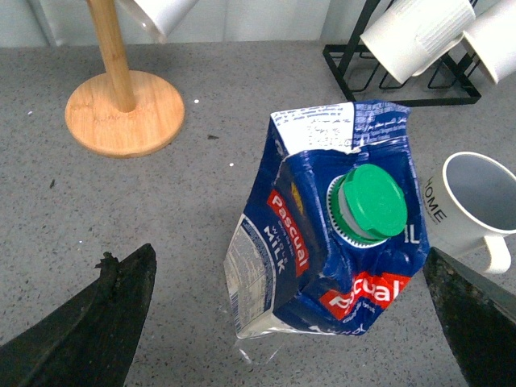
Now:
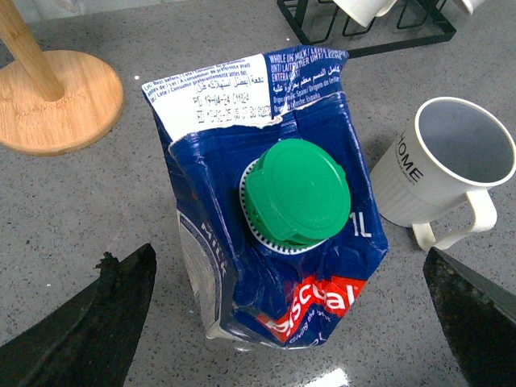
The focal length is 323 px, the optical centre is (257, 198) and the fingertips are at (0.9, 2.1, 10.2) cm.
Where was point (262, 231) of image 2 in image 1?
[343, 226]
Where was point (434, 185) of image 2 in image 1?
[455, 226]
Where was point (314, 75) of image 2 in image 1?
[386, 121]
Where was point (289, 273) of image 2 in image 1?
[354, 264]
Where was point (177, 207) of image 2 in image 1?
[244, 212]
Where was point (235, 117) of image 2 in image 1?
[329, 143]
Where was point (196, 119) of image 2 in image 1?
[308, 141]
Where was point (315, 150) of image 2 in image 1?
[385, 174]
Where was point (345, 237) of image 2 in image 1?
[397, 243]
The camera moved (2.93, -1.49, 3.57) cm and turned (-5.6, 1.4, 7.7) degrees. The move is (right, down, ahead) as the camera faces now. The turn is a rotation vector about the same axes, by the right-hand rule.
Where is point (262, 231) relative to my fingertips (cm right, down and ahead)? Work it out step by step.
In image 1: (343, 226)
Lens distortion: small
Corrected for the turn = (343, 226) rotated by (5.6, -1.4, -7.7) degrees = (335, 183)
Disparity in x = 335 - 262 = 73 px
Pixels from centre = 335 - 257 = 78 px
Depth = (focal length × move right - pixels from centre × move ahead) / disparity = (323 × 2.93 - 78 × 3.57) / 73 = (946.39 - 278.46) / 73 = 667.93 / 73 = 9.1 cm
Right of the camera = (x - centre x) × depth / focal length = (262 - 257) × 9.1 / 323 = 0.1 cm
Down from the camera = (y - centre y) × depth / focal length = (231 - 198) × 9.1 / 323 = 0.9 cm
Offset = (right, down, depth) - fingertips = (0.1, 0.9, 9.1) - (0.9, 2.1, 10.2) = (-0.8, -1.2, -1.1) cm
If I closed now, would that point be between the fingertips? maybe
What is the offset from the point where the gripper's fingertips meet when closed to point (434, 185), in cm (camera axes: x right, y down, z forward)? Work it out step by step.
In image 1: (455, 226)
Lens distortion: small, but the shift is too small to rely on once the turn is undone
Depth ≈ 24.0 cm
Right of the camera = (x - centre x) × depth / focal length = (434 - 257) × 24.0 / 323 = 13.2 cm
Down from the camera = (y - centre y) × depth / focal length = (185 - 198) × 24.0 / 323 = -1.0 cm
Offset = (right, down, depth) - fingertips = (13.2, -1.0, 24.0) - (0.9, 2.1, 10.2) = (12.3, -3.1, 13.8) cm
If I closed now, would that point be between the fingertips? no
